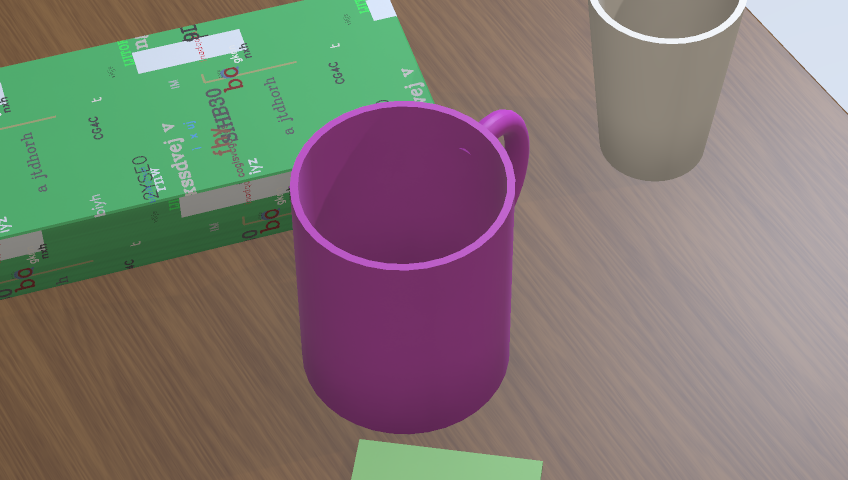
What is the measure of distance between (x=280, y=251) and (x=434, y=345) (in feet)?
0.41

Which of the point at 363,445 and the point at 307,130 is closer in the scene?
the point at 363,445

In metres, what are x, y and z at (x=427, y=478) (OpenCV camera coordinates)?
(0.001, 0.092, 0.925)

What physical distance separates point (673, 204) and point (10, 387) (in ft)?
0.94

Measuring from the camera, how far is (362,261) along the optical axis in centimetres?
86.9

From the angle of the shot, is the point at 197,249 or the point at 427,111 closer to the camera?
the point at 427,111

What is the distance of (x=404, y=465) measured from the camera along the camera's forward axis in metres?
0.93

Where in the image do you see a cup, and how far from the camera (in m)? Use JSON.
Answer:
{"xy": [659, 79], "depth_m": 0.969}

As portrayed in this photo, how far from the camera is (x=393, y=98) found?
3.306ft

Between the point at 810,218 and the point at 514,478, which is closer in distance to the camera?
the point at 514,478

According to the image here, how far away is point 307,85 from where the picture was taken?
3.322 ft

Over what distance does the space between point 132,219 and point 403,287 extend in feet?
0.50

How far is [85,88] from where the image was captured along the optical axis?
101.2 cm

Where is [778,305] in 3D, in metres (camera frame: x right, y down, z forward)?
(0.145, 0.027, 0.984)

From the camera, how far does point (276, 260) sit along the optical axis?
3.284ft

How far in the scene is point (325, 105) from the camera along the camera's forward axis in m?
1.00

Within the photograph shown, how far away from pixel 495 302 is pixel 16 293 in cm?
20.9

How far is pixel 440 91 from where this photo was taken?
3.486 ft
